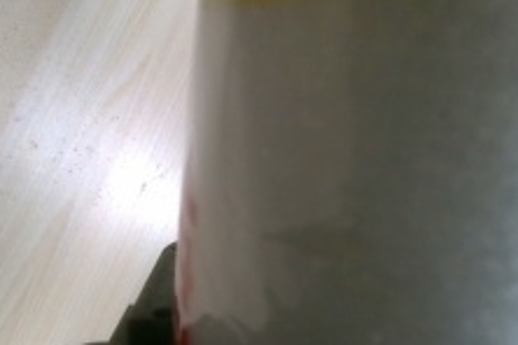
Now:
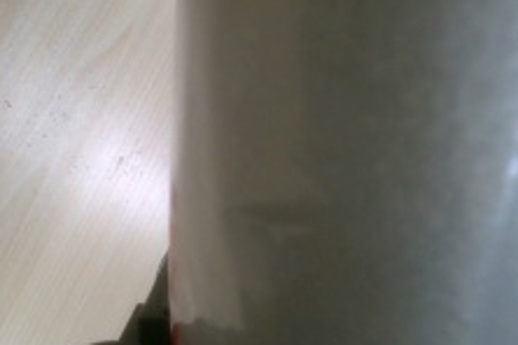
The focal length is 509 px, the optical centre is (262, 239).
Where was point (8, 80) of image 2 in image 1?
[34, 122]
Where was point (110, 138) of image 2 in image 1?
[133, 166]
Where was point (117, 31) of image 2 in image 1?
[136, 62]
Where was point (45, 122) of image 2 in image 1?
[70, 158]
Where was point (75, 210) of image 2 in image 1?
[102, 240]
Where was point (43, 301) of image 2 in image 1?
[75, 332]
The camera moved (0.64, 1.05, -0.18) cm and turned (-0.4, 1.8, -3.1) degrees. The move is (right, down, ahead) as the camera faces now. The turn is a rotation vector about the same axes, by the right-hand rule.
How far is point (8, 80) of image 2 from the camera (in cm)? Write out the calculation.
In image 1: (34, 122)
Lens distortion: small
Corrected for the turn = (34, 122) rotated by (0.4, -1.8, 3.1) degrees = (21, 104)
Parallax in y = 104 - 80 = 24 px
Pixels from centre = 104 - 239 = -135 px
Depth = (focal length * move down - pixels from centre * move ahead) / parallax = (509 * 1.05 - (-135) * (-0.18)) / 24 = (534.45 - 24.3) / 24 = 510.15 / 24 = 21.3 cm
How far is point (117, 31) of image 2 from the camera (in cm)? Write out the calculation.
In image 1: (136, 62)
Lens distortion: small
Corrected for the turn = (136, 62) rotated by (0.4, -1.8, 3.1) degrees = (129, 49)
Parallax in y = 49 - 31 = 18 px
Pixels from centre = 49 - 239 = -190 px
Depth = (focal length * move down - pixels from centre * move ahead) / parallax = (509 * 1.05 - (-190) * (-0.18)) / 18 = (534.45 - 34.2) / 18 = 500.25 / 18 = 27.8 cm
